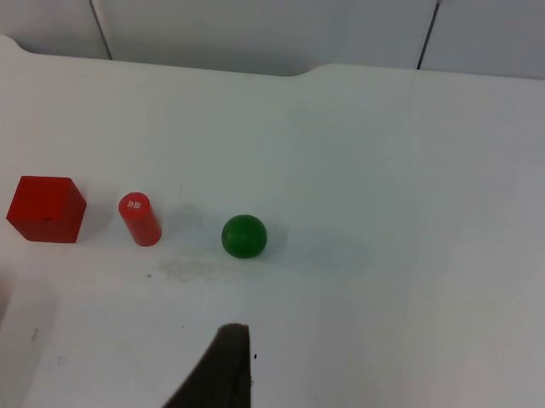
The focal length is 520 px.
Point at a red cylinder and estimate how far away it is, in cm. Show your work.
Pixel: (134, 208)
Edges: (127, 226), (153, 212)
Apparent size = √((153 - 127)² + (226 - 212)²) = 30 px
Actual size ≈ 2.8 cm
Distance from the camera = focal length × actual size / apparent size = 520 × 2.8 / 30 = 48.5 cm
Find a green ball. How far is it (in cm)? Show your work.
Pixel: (244, 233)
Edges: (221, 236), (266, 236)
Apparent size = 266 - 221 = 45 px
Actual size ≈ 4.4 cm
Distance from the camera = focal length × actual size / apparent size = 520 × 4.4 / 45 = 50.8 cm
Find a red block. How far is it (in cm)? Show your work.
Pixel: (48, 206)
Edges: (44, 241), (48, 177)
Apparent size = √((48 - 44)² + (241 - 177)²) = 64 px
Actual size ≈ 6.6 cm
Distance from the camera = focal length × actual size / apparent size = 520 × 6.6 / 64 = 53.6 cm
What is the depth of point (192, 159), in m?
0.585
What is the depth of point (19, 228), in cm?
50.5
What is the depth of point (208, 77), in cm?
64.8
